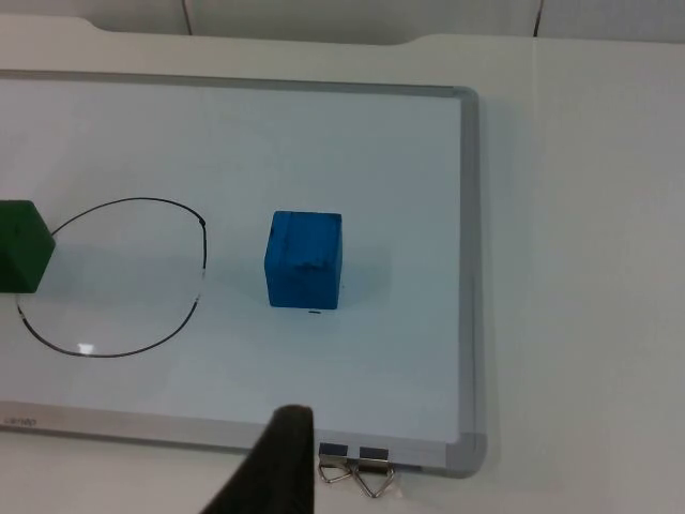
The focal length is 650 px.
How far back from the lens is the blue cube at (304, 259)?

44.2 cm from the camera.

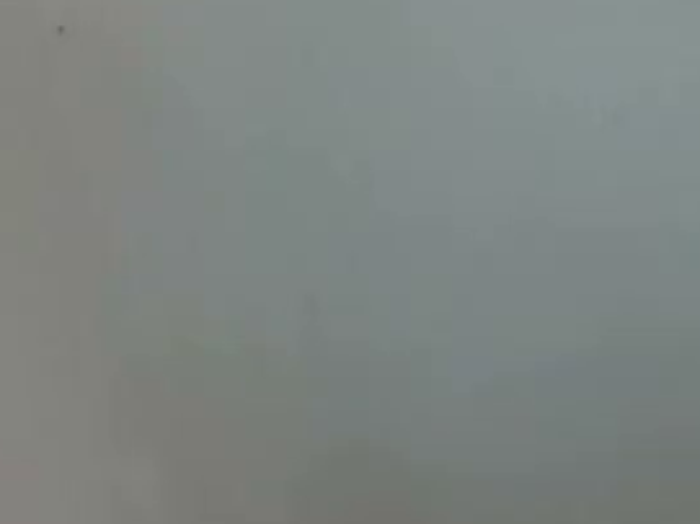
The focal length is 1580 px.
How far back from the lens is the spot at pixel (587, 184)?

14.7 cm from the camera.

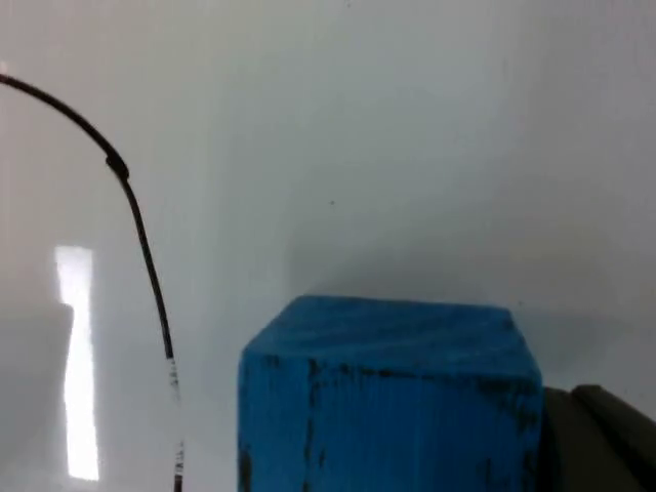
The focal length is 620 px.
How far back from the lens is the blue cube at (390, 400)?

10.9 cm from the camera.

